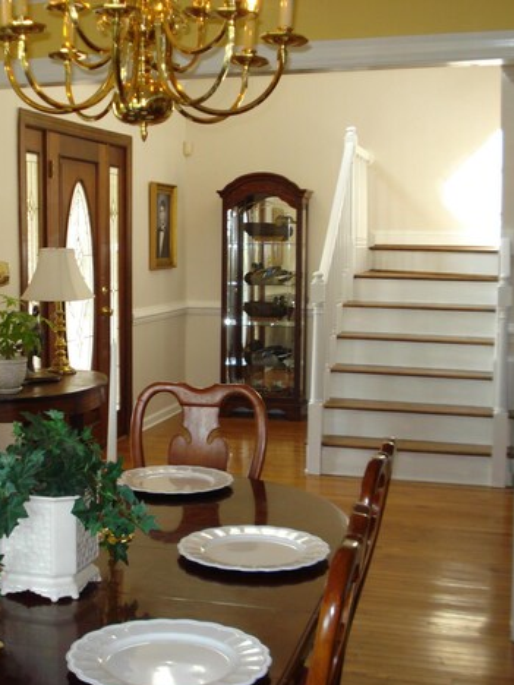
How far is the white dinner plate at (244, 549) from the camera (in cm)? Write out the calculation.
Endpoints: (177, 549), (330, 549)
Actual size ≈ 35.8 cm
Size in the image = 330 − 177 = 153 px
Focal length ≈ 1090 px
Depth = focal length × actual size / size in the image = 1090 × 35.8 / 153 = 255.0 cm
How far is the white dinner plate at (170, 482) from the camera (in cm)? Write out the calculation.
Endpoints: (119, 481), (234, 481)
Actual size ≈ 33.7 cm
Size in the image = 234 − 119 = 115 px
Depth = focal length × actual size / size in the image = 1090 × 33.7 / 115 = 319.4 cm
